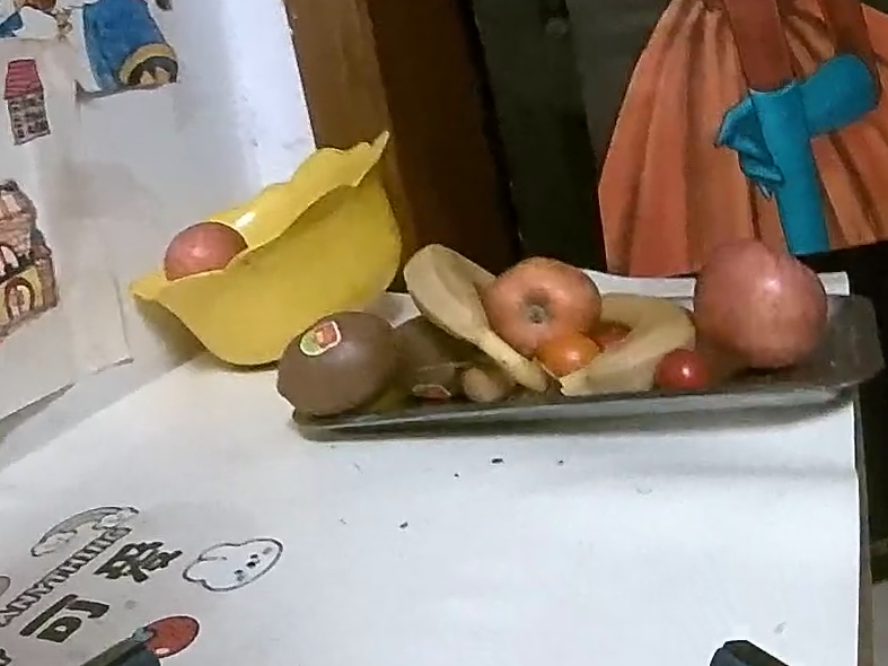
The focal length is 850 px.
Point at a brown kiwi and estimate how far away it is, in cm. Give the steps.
Pixel: (339, 362)
Endpoints: (287, 400), (398, 332)
Apparent size = √((398 − 287)² + (400 − 332)²) = 130 px
Real size ≈ 6.7 cm
Distance = focal length × real size ÷ apparent size = 850 × 6.7 ÷ 130 = 43.8 cm
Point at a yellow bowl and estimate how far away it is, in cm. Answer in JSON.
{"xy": [280, 283], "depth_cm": 54.0}
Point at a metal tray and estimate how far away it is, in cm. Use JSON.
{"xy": [844, 357], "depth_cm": 36.2}
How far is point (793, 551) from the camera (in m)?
0.260
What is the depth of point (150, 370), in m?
0.639
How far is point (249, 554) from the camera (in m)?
0.341
